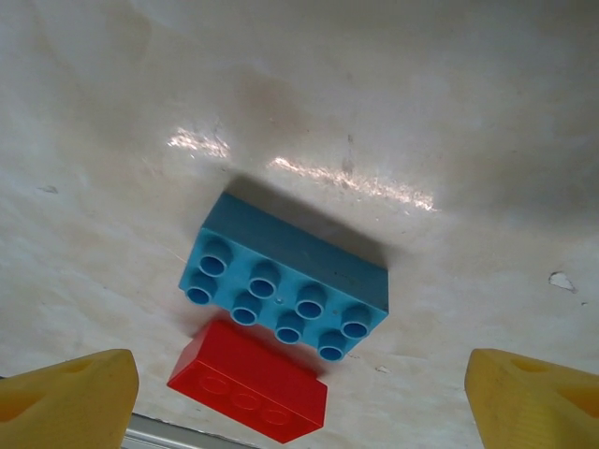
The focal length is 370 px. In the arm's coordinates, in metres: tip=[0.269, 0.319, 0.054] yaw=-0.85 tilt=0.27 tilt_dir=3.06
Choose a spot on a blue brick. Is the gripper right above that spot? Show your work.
Blue brick: at (255, 266)
Going straight down, the gripper lands at: (317, 296)
Error right in the image: about -0.020 m
Error up in the image: about 0.008 m
Image right, in the arm's axes = (cos(yaw), sin(yaw)) = (cos(-0.85), sin(-0.85)) = (0.660, -0.751)
Image up, in the arm's axes = (-sin(yaw), cos(yaw)) = (0.751, 0.660)
Move = error right * image right + error up * image up = -0.020 * (0.660, -0.751) + 0.008 * (0.751, 0.660) = (-0.007, 0.020) m
Target = tip + move = (0.269, 0.319) + (-0.007, 0.020) = (0.262, 0.339) m
Length of the move = sqrt((-0.007)^2 + 0.020^2) = 0.021 m
Lined up (within 0.02 m)? 0.021 >= 0.02, so no
